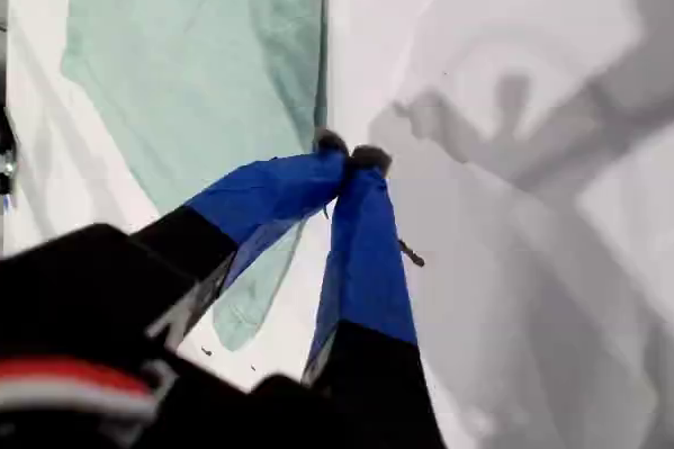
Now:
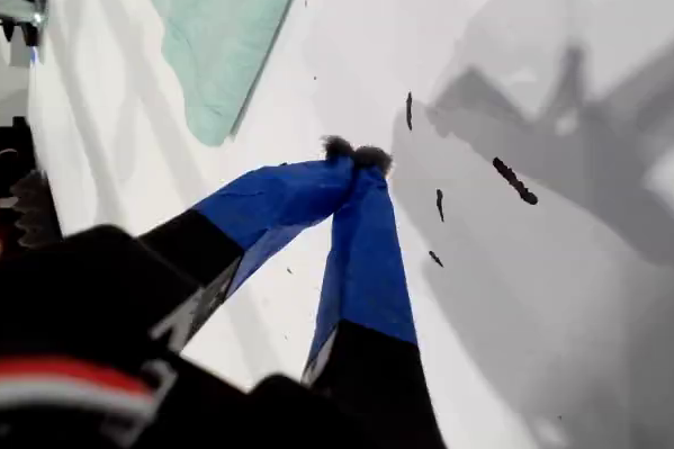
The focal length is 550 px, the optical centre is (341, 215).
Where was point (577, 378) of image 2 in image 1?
[493, 373]
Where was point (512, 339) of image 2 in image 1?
[440, 353]
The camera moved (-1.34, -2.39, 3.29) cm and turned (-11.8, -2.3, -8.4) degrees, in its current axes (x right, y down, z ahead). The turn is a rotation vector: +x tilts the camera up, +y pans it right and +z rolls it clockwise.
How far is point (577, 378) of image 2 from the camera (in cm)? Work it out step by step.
In image 1: (493, 373)
Lens distortion: small
Without the rotation = (493, 373) rotated by (11.8, 2.3, 8.4) degrees = (494, 278)
Disparity in y = 278 − 378 = -100 px
Pixels from centre = 278 − 215 = 63 px
Depth = (focal length × move down − pixels from centre × move ahead) / disparity = (550 × (-2.39) − 63 × 3.29) / (-100) = (-1314.5 − 207.27) / (-100) = -1521.77 / (-100) = 15.2 cm
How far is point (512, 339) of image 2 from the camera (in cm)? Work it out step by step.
In image 1: (440, 353)
Lens distortion: small
Without the rotation = (440, 353) rotated by (11.8, 2.3, 8.4) degrees = (447, 252)
Disparity in y = 252 − 339 = -87 px
Pixels from centre = 252 − 215 = 37 px
Depth = (focal length × move down − pixels from centre × move ahead) / disparity = (550 × (-2.39) − 37 × 3.29) / (-87) = (-1314.5 − 121.73) / (-87) = -1436.23 / (-87) = 16.5 cm
